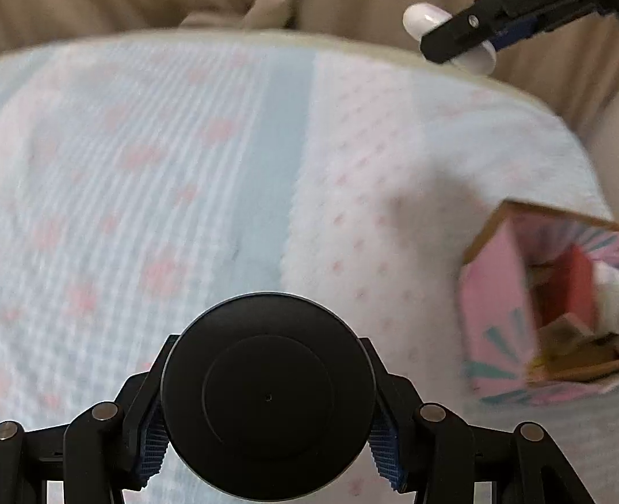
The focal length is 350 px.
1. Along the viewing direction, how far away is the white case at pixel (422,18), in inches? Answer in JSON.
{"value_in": 6.7}
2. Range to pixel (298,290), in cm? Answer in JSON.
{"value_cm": 36.4}
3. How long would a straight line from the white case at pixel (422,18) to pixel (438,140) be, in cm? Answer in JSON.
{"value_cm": 40.0}
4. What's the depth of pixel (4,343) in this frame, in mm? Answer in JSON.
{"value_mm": 269}
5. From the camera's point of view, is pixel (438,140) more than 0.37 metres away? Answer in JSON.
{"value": true}
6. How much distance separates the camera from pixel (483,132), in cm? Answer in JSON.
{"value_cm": 57.7}
